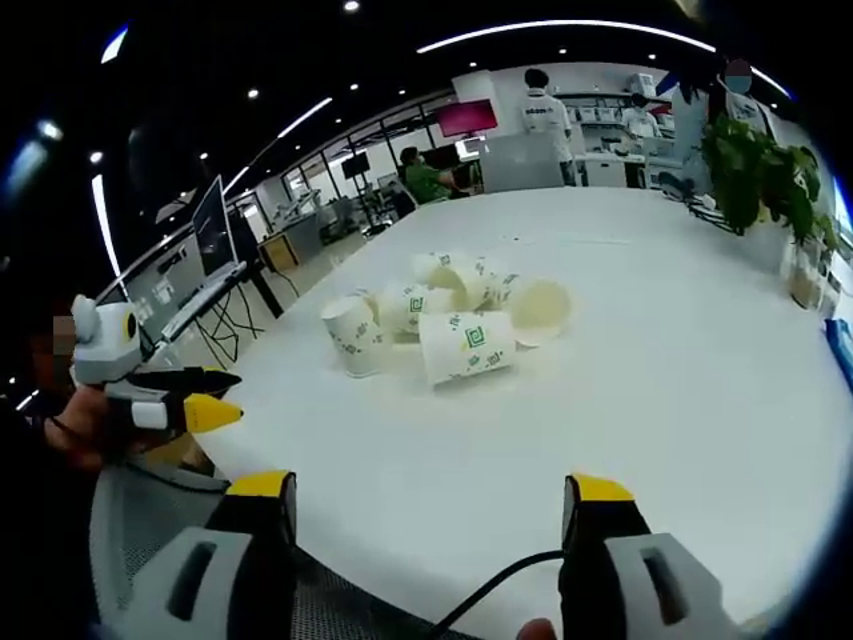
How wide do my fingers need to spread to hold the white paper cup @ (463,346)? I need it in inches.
2 inches wide.
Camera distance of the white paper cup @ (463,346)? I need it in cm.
24 centimetres from the camera.
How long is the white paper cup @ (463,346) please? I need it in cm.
close to 8 centimetres
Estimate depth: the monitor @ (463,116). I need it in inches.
It's 83 inches away.
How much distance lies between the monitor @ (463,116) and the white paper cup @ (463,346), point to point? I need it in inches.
I'd say 114 inches.
